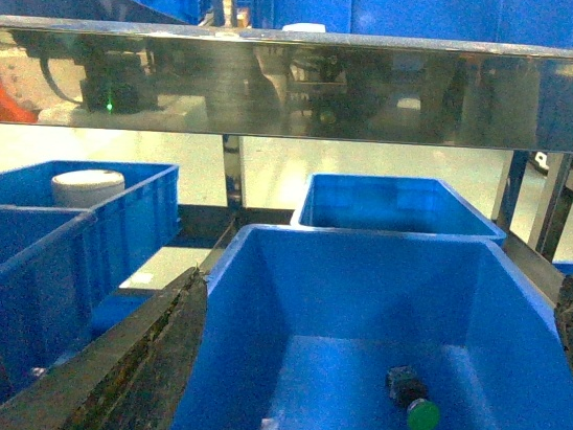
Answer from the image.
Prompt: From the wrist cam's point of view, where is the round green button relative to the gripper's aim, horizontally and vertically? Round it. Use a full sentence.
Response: Aligning the claw with the round green button in the tool frame takes 8cm to the right and 37cm down.

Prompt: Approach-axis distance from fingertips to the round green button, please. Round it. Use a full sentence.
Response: The fingertips would draw level with the round green button after a forward move of 20cm.

